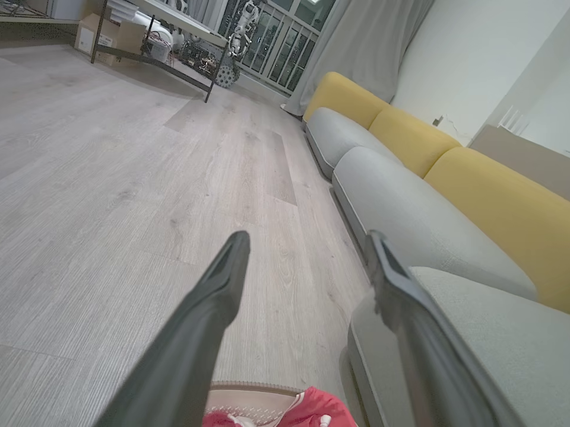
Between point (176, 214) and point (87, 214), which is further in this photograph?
point (176, 214)

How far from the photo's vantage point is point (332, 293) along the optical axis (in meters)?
0.991

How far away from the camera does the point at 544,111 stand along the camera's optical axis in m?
1.744

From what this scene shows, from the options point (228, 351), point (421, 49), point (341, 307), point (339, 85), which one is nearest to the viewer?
point (228, 351)

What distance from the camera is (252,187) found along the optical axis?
1378 millimetres

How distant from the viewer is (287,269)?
0.995 m

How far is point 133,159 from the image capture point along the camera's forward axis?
3.708 ft

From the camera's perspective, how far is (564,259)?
0.990 m

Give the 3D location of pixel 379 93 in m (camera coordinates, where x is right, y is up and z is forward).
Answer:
(1.099, 1.403, 3.238)

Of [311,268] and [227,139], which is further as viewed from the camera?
[227,139]

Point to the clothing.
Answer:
(304, 414)

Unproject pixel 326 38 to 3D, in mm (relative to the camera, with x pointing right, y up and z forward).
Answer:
(470, 2004, 3179)

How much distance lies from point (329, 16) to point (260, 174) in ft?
8.664

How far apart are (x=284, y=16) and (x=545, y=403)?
152.88 inches

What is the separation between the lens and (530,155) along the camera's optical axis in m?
1.509

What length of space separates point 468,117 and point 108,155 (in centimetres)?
232.5

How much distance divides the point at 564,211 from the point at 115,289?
1.597m

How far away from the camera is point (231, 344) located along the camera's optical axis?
68.0 cm
